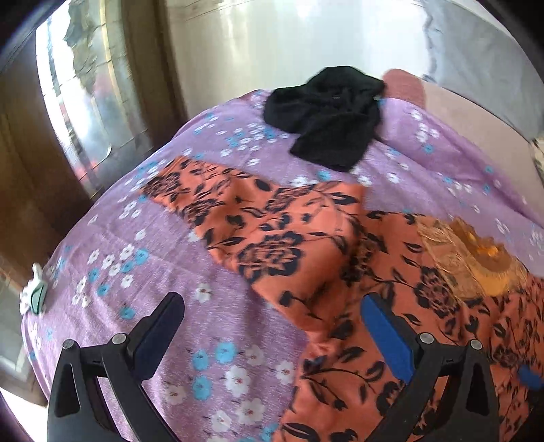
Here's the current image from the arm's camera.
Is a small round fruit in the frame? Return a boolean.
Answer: False
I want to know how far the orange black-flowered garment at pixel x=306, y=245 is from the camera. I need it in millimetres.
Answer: 159
